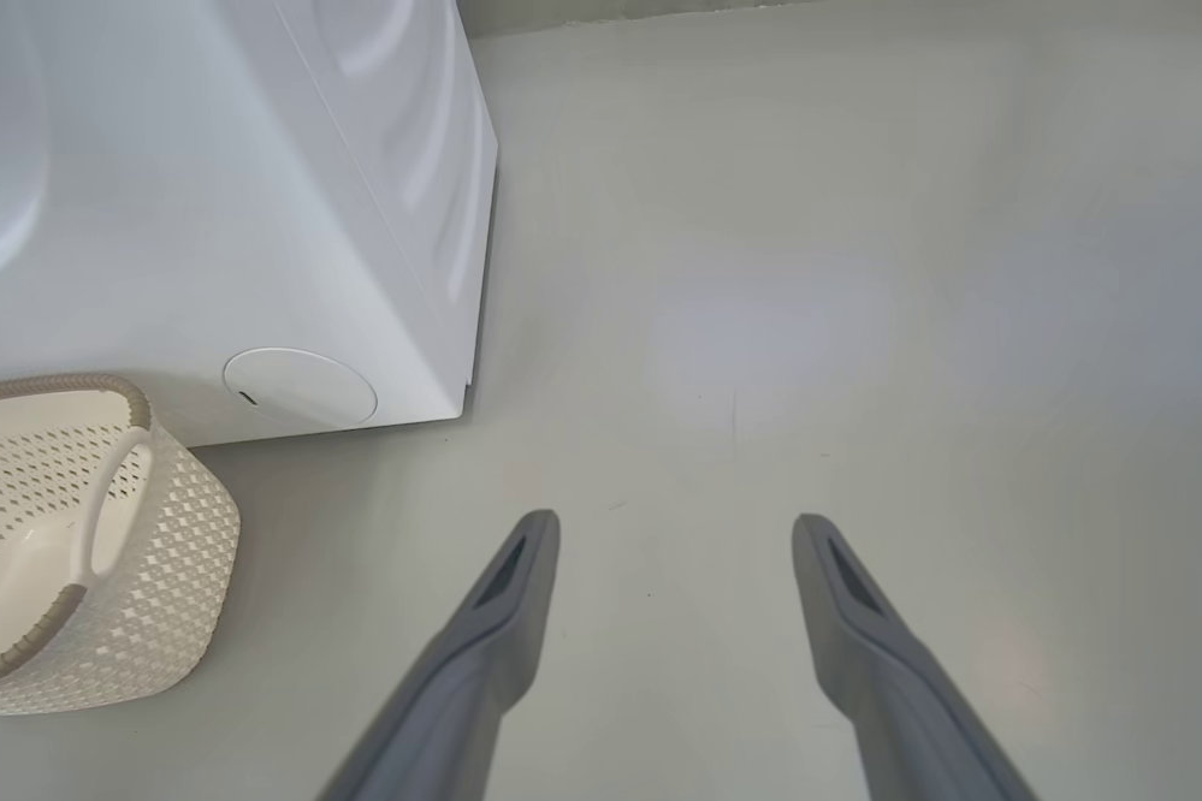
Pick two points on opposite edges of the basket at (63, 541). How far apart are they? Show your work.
Physical span ≈ 22.1 cm
Edge pixels: (63, 375), (63, 710)
Span in the image = 710 - 375 = 335 px
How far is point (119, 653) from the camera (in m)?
0.357
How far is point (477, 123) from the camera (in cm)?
59.3
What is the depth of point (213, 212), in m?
0.310
